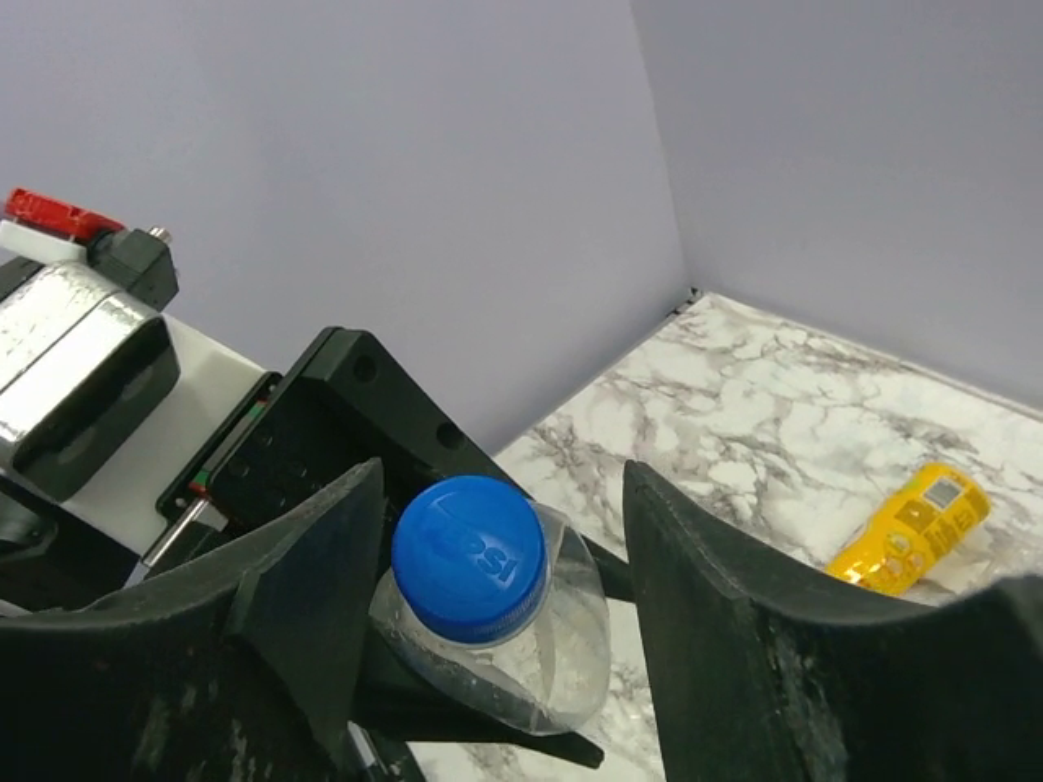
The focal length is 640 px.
Leave the rightmost of the two items and take the other. Which one gets taken, the blue cap at (468, 549) or the yellow-labelled bottle at (939, 505)? -> the blue cap
If a vertical crop line were drawn between the blue cap at (468, 549) and the yellow-labelled bottle at (939, 505), which side, right or left, should you keep to retain the yellow-labelled bottle at (939, 505)? -> right
